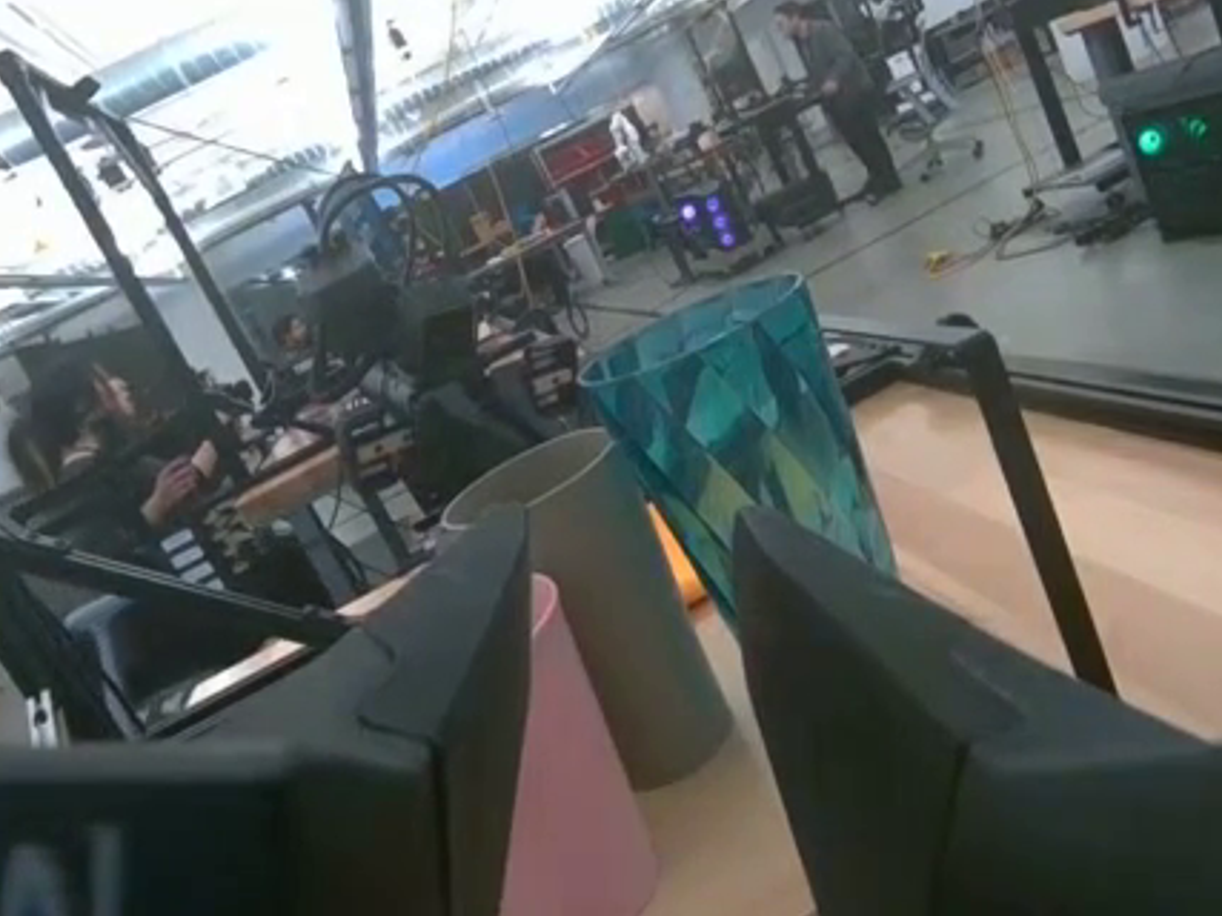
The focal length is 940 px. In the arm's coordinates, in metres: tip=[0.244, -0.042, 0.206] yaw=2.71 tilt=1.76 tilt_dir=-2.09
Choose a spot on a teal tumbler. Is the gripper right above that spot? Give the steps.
Teal tumbler: at (714, 393)
Where the gripper would land: below the picture
Offset right in the picture ≈ 0.033 m
Offset up in the picture ≈ 0.199 m
Picture right, in the arm's axes = (cos(yaw), sin(yaw)) = (cos(2.71), sin(2.71)) = (-0.908, 0.418)
Picture up, in the arm's axes = (-sin(yaw), cos(yaw)) = (-0.418, -0.908)
Move = offset right × picture right + offset up × picture up = 0.033 × (-0.908, 0.418) + 0.199 × (-0.418, -0.908) = (-0.113, -0.167) m
Target = tip + move = (0.244, -0.042) + (-0.113, -0.167) = (0.131, -0.209) m
Distance to move = √((-0.113)² + (-0.167)²) = 0.202 m
Lined up (within 0.02 m)? 0.202 ≥ 0.02, so no
